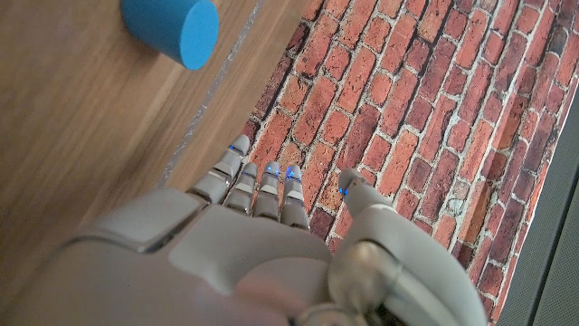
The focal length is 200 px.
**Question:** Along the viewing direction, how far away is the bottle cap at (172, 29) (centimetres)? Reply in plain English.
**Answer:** From the viewpoint of this photo, the bottle cap at (172, 29) is 10.6 centimetres away.

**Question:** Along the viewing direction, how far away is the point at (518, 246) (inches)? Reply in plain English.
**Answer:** Looking through the camera, the point at (518, 246) is about 24.0 inches away.

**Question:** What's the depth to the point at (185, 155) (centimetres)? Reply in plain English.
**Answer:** From the lens, the point at (185, 155) is about 26.8 centimetres away.

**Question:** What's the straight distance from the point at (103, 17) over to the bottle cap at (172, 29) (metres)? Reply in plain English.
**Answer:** The direct distance between the point at (103, 17) and the bottle cap at (172, 29) works out to 0.031 metres.

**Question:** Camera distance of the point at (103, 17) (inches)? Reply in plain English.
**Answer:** The z-distance from the camera to the point at (103, 17) is 3.9 inches.

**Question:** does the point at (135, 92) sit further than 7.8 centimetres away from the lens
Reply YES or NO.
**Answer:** YES

